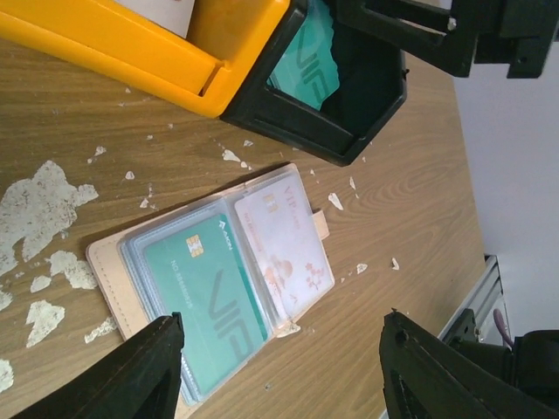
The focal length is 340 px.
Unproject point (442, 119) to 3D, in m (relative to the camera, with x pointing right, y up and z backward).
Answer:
(0.253, 0.145, -0.524)

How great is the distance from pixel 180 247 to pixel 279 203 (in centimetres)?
7.9

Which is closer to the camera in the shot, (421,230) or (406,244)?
(406,244)

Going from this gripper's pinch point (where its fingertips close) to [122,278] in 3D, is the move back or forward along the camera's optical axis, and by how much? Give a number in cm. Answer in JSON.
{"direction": "forward", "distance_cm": 6.6}

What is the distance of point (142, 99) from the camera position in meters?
0.184

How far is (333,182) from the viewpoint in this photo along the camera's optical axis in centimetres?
30.2

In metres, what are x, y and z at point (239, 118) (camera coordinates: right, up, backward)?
(-0.021, 0.052, -0.187)

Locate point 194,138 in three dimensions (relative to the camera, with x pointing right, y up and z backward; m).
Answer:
(-0.050, 0.045, -0.205)

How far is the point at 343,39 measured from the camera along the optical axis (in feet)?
0.886

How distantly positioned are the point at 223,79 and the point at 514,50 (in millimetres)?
134

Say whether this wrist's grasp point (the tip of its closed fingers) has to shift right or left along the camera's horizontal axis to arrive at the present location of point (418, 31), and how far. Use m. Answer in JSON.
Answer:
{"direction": "right", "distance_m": 0.073}

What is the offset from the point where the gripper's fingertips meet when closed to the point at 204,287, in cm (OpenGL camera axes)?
(-4.1, -0.7, -9.3)

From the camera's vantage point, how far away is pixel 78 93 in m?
0.161

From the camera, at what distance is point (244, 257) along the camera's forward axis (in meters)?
0.212

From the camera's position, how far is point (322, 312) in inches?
10.80

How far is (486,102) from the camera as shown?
59.5cm

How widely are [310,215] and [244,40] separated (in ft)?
0.425

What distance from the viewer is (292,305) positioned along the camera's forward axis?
0.236 m

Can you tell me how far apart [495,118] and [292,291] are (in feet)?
1.839

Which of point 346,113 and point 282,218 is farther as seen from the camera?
point 346,113

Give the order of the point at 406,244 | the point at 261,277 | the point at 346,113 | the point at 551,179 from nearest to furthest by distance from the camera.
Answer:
1. the point at 261,277
2. the point at 346,113
3. the point at 406,244
4. the point at 551,179

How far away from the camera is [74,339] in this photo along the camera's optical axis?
15.1 centimetres

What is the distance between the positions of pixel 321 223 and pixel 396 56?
13.0 cm

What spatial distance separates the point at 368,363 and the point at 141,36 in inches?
12.13

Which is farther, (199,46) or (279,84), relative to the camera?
(279,84)

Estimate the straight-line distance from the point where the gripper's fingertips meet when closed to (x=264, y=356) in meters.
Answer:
0.146

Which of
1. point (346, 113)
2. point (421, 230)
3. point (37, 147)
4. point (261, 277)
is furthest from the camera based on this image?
point (421, 230)
